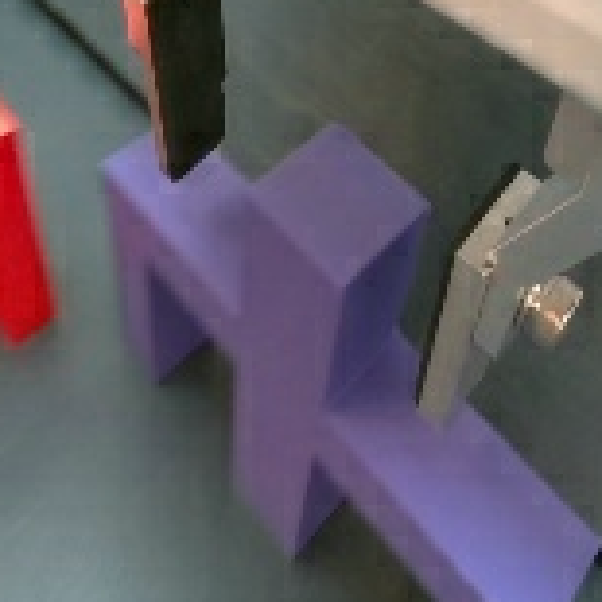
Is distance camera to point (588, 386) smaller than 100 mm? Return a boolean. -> false
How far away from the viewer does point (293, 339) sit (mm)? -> That's 145 mm.
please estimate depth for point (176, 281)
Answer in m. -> Point (176, 281) sits about 0.180 m away.
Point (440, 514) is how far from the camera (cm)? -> Close to 13.8 cm.
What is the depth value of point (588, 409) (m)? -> About 0.211 m.
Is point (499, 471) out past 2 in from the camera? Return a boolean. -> true
